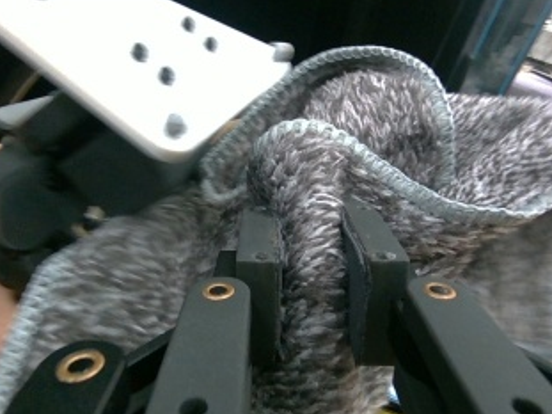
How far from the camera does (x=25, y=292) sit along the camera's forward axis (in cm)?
10.4

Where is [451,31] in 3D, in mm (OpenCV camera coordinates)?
(578, -578, 1264)

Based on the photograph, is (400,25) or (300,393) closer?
(300,393)

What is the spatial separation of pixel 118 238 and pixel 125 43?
0.159 feet

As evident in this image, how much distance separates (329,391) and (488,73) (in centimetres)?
192.2

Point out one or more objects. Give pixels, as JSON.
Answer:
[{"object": "cloth", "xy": [396, 146]}]

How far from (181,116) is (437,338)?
5.8 centimetres

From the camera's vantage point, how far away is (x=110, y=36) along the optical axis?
72 mm

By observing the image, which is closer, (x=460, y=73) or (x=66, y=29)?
(x=66, y=29)

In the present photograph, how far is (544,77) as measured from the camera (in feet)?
8.818

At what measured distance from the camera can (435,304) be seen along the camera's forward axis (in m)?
0.066

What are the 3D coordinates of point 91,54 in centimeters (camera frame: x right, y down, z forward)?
(-3.3, -2.7, 6.9)

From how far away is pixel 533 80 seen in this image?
2550 mm

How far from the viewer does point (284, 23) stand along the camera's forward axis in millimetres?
1280

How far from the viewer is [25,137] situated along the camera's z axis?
0.292 ft

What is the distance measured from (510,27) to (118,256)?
6.228ft

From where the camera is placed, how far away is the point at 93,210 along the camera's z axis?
0.352 ft

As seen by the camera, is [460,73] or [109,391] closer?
[109,391]
